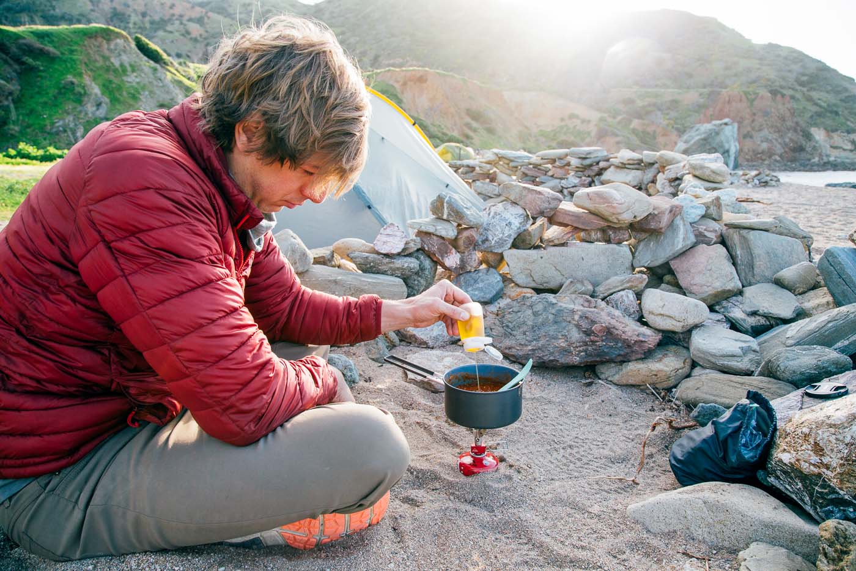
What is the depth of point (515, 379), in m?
2.039
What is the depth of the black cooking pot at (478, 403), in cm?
200.2
